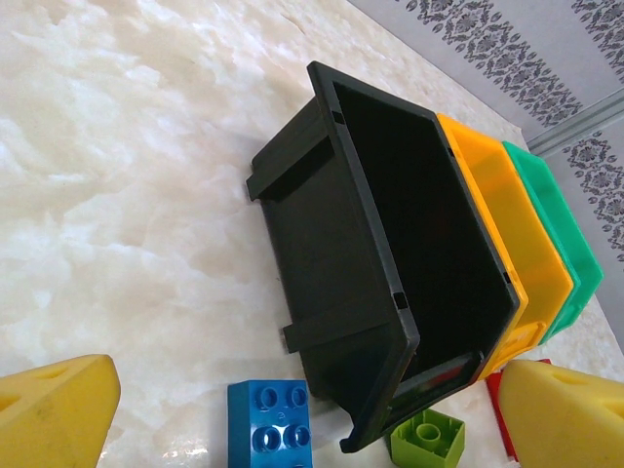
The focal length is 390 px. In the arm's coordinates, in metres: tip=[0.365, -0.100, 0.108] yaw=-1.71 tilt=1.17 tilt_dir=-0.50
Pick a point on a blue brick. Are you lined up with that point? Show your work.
Blue brick: at (267, 409)
Going straight down, the gripper lands at: (161, 420)
Gap right in the image: about 0.036 m
Gap up in the image: about 0.005 m
Image right, in the arm's axes = (cos(yaw), sin(yaw)) = (cos(-1.71), sin(-1.71)) = (-0.139, -0.990)
Image up, in the arm's axes = (-sin(yaw), cos(yaw)) = (0.990, -0.139)
Move = gap right * image right + gap up * image up = 0.036 * (-0.139, -0.990) + 0.005 * (0.990, -0.139) = (0.000, -0.036) m
Target = tip + move = (0.365, -0.100) + (0.000, -0.036) = (0.365, -0.136) m
Length of the move = sqrt(0.000^2 + (-0.036)^2) = 0.036 m
Lined up (within 0.02 m)? 0.036 >= 0.02, so no
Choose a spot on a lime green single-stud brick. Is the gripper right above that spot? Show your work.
Lime green single-stud brick: at (427, 441)
Going straight down, the gripper lands at: (161, 420)
Gap right in the image: about 0.137 m
Gap up in the image: about 0.000 m
Image right, in the arm's axes = (cos(yaw), sin(yaw)) = (cos(-1.71), sin(-1.71)) = (-0.139, -0.990)
Image up, in the arm's axes = (-sin(yaw), cos(yaw)) = (0.990, -0.139)
Move = gap right * image right + gap up * image up = 0.137 * (-0.139, -0.990) + 0.000 * (0.990, -0.139) = (-0.019, -0.136) m
Target = tip + move = (0.365, -0.100) + (-0.019, -0.136) = (0.346, -0.236) m
Length of the move = sqrt((-0.019)^2 + (-0.136)^2) = 0.137 m
Lined up (within 0.02 m)? 0.137 >= 0.02, so no
